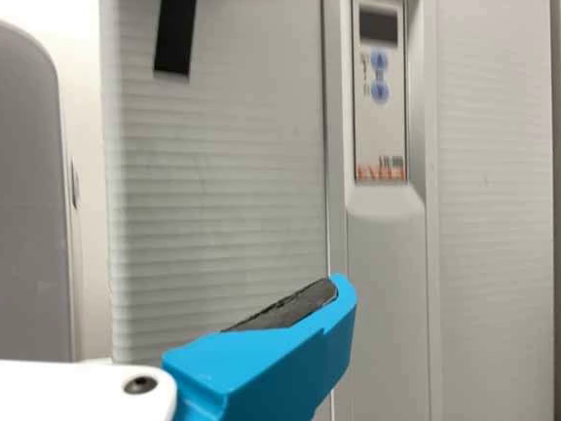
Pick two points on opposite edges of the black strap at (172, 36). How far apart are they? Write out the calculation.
Real size ≈ 1.8 cm
Edge pixels: (157, 35), (192, 39)
Size in pixels = √((192 − 157)² + (39 − 35)²) = 35 px
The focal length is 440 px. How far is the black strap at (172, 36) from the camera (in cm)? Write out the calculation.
Distance = focal length × real size ÷ size in pixels = 440 × 1.8 ÷ 35 = 22.6 cm
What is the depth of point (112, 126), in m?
0.222
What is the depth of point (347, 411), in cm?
26.6
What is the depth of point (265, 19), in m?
0.243
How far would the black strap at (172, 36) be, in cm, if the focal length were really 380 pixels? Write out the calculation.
Distance = focal length × real size ÷ size in pixels = 380 × 1.8 ÷ 35 = 19.5 cm
